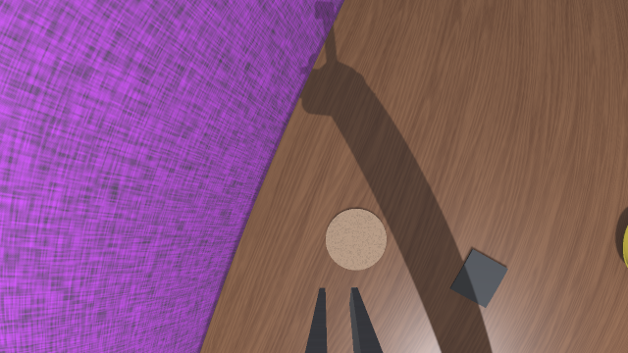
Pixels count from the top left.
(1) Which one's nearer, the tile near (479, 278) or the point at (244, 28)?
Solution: tile near (479, 278)
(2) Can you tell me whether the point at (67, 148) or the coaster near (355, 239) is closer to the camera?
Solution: point at (67, 148)
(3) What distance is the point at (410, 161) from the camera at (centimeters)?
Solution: 41.6
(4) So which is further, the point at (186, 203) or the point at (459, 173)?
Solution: point at (186, 203)
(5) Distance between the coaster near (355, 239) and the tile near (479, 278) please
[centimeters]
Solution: 19.0
